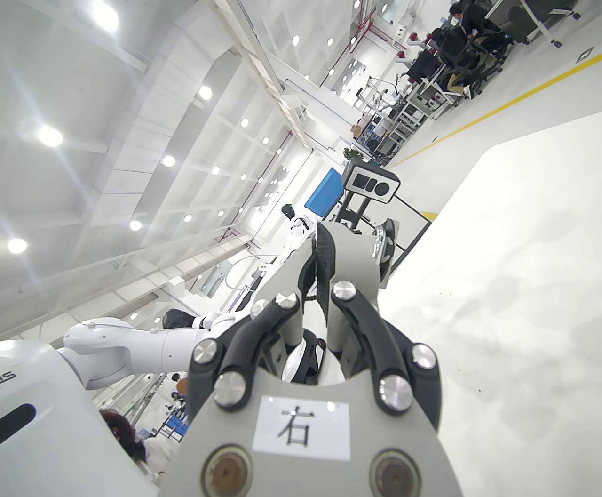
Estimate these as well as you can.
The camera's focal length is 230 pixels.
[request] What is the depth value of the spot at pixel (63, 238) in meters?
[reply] 3.11m.
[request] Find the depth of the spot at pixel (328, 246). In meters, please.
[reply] 0.10m.
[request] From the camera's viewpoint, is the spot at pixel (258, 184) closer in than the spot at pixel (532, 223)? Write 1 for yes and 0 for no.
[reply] 0
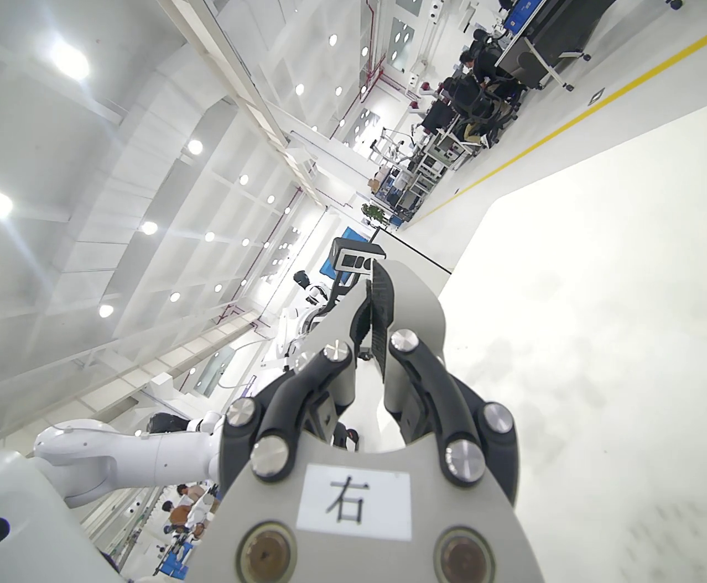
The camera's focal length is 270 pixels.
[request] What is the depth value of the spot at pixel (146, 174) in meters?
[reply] 3.09m.
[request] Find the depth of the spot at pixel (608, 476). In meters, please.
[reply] 0.17m.
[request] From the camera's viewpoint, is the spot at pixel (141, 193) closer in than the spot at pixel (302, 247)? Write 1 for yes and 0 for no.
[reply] 1
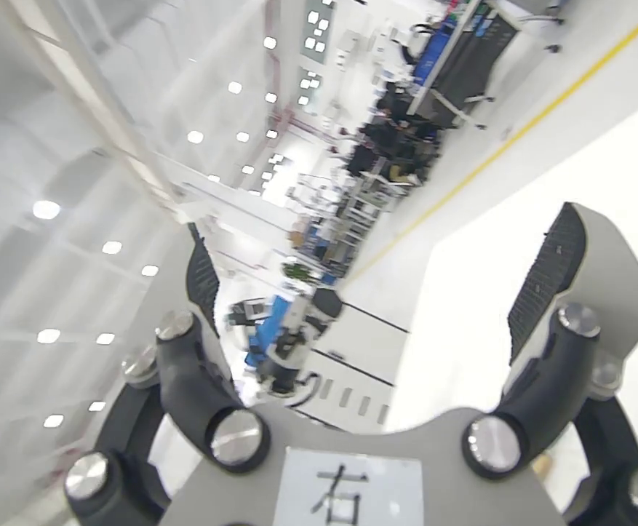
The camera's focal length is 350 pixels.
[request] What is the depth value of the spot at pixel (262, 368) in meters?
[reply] 0.55m.
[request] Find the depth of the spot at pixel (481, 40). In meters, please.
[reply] 2.61m.
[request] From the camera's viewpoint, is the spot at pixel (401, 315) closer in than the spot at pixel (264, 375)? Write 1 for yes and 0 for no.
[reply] 0
